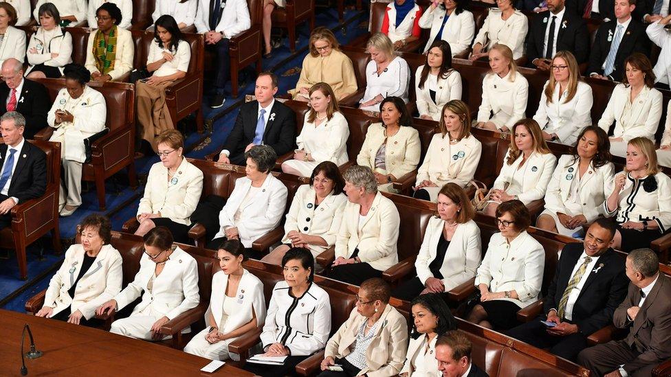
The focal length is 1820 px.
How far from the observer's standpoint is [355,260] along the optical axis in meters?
10.2

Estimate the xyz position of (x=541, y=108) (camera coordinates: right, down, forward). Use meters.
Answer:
(1.39, -0.54, 12.25)

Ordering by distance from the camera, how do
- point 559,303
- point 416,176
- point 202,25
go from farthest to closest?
point 202,25 → point 416,176 → point 559,303

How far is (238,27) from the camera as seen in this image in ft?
50.0

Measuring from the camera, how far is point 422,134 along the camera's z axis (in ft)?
39.5

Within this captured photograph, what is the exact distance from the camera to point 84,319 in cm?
991

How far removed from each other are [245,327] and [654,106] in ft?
11.4

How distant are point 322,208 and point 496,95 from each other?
7.53 feet

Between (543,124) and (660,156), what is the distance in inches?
49.6

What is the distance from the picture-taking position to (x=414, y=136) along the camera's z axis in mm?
11773

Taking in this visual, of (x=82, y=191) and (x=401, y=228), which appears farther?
(x=82, y=191)

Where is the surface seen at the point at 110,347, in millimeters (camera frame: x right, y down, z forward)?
(-1092, 774, 8820)

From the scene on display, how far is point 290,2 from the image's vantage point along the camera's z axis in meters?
16.1

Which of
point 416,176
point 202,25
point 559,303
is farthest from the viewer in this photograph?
point 202,25

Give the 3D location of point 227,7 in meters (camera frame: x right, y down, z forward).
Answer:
(-0.91, -1.52, 15.23)

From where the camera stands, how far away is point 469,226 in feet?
31.9

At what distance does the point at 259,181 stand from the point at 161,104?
2934 millimetres

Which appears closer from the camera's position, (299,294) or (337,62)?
(299,294)

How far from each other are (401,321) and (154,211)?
11.1 ft

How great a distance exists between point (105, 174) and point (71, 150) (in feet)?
0.98

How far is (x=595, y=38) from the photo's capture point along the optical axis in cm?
1310

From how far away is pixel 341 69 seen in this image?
1361cm
